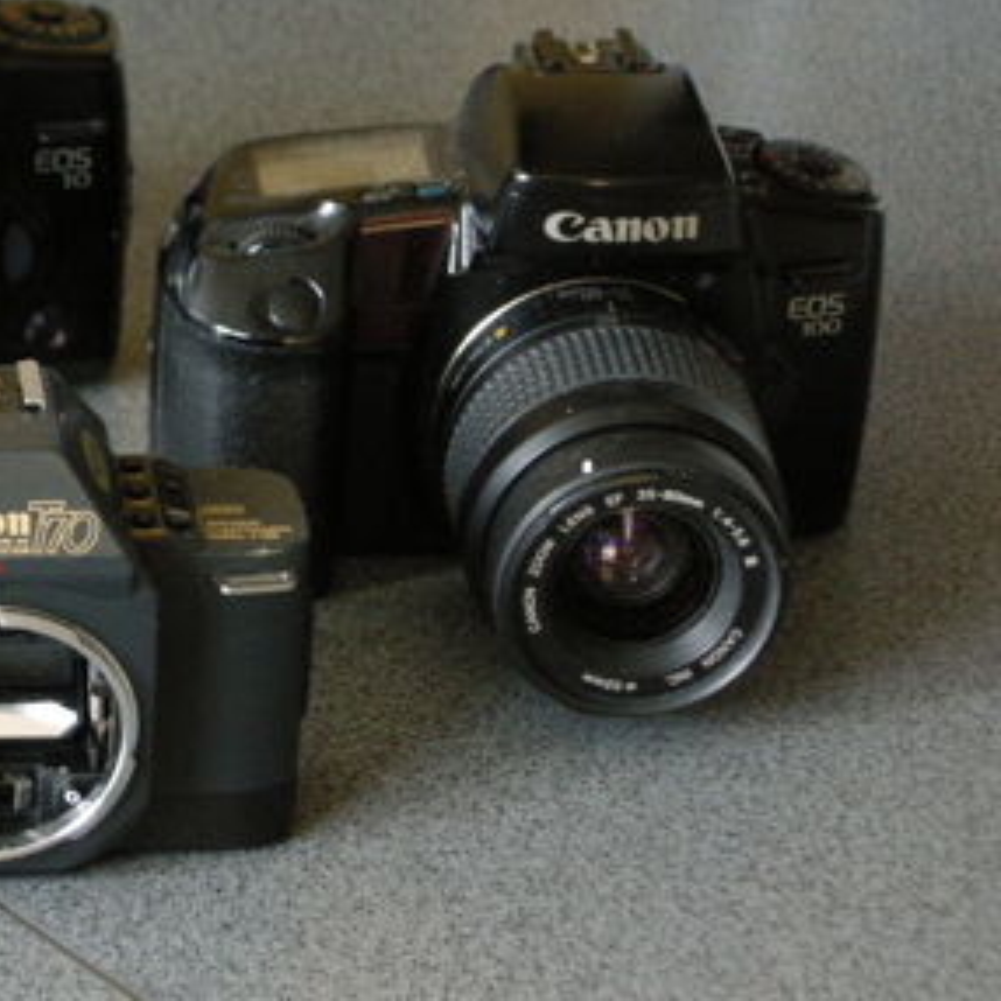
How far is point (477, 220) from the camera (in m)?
0.990
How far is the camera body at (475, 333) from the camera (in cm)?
99.5
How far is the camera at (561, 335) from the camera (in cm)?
99.5
